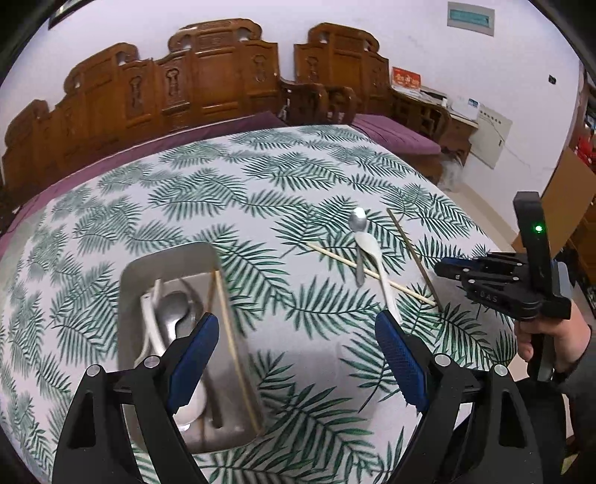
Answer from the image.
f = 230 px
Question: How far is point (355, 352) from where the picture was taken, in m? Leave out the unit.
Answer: 0.219

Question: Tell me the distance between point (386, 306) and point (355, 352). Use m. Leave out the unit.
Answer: 0.072

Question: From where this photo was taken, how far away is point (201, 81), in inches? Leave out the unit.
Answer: 35.1

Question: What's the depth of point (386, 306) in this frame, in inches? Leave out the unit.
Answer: 10.1

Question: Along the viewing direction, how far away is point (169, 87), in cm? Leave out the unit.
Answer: 83.8

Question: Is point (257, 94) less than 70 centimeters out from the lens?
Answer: no

